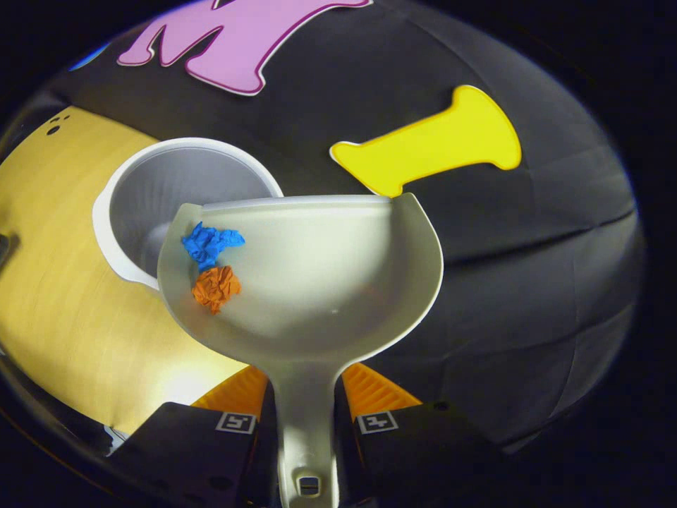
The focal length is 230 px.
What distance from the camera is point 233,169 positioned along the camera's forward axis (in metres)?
0.28

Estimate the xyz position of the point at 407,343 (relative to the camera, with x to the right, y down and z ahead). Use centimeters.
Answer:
(19.2, 26.4, 53.6)

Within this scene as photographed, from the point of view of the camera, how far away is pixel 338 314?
16.6 cm

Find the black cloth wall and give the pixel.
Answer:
(522, 246)

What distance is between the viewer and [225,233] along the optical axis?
0.564 feet

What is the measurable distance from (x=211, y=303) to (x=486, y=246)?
1.618 feet

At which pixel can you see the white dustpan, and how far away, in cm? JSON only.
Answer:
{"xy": [332, 276], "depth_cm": 17.9}

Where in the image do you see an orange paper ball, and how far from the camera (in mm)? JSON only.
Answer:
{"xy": [216, 288], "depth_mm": 153}

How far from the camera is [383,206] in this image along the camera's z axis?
19.5 cm

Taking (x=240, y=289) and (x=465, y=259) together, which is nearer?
(x=240, y=289)

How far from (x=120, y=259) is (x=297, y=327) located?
0.562ft

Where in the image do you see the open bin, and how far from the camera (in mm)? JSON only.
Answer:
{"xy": [170, 190], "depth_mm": 245}

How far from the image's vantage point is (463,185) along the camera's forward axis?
0.996ft

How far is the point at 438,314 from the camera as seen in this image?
1.656 feet

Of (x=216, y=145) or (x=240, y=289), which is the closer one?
(x=240, y=289)

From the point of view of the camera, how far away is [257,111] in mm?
257

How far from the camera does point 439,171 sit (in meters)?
0.30

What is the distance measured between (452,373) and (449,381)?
0.096 ft

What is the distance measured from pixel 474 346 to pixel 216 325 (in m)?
0.57

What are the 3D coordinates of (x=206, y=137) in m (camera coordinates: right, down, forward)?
(-0.232, -0.251, 0.311)

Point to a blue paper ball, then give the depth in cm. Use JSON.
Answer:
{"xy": [208, 242], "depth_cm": 16.5}

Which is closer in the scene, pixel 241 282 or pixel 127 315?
pixel 241 282
